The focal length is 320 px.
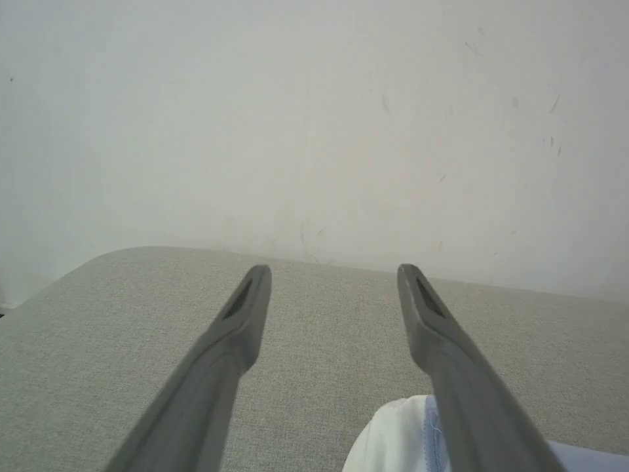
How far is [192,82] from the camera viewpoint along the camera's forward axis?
52.6 centimetres

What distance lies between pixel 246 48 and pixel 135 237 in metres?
0.44

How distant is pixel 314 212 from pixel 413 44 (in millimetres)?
315

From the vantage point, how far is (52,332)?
0.33 metres

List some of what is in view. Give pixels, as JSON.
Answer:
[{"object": "collar", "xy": [396, 439]}]

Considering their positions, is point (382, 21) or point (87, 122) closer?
point (382, 21)

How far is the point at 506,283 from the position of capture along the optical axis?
61.1 cm

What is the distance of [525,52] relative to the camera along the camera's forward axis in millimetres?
426

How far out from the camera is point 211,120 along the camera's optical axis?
1.808 feet

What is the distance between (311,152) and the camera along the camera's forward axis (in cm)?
54.9

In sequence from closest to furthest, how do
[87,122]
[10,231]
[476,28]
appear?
[476,28], [87,122], [10,231]

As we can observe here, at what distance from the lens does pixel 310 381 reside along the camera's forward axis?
27.2cm

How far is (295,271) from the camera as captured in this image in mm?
458

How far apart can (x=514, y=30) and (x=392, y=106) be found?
19.7 centimetres

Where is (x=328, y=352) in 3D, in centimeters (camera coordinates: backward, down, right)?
(-30.3, 10.8, 1.3)

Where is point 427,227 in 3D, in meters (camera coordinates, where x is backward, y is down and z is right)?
(-0.581, -0.016, 0.209)

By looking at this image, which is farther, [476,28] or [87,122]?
[87,122]

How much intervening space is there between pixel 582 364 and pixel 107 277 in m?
0.55
